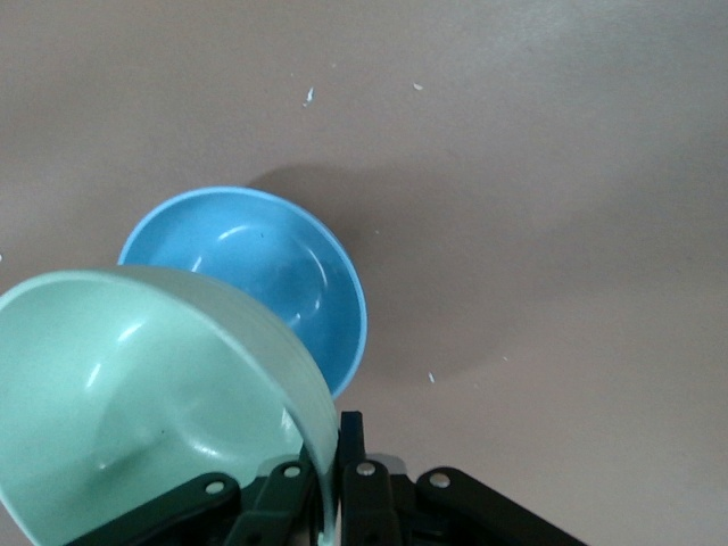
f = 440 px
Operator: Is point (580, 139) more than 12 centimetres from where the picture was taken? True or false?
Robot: True.
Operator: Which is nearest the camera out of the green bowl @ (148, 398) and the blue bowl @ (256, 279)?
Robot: The green bowl.
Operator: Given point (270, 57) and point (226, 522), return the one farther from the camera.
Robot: Point (270, 57).
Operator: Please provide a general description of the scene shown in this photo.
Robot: A black gripper holds the rim of a light green bowl, which partly overlaps a blue bowl in the view. The background is a plain brownish-grey surface with a few small white flecks scattered across it. Soft shadows extend to the right of the bowls.
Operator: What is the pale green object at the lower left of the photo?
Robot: A bowl
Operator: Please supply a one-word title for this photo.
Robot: Bowls
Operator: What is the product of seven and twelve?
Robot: Eighty-four
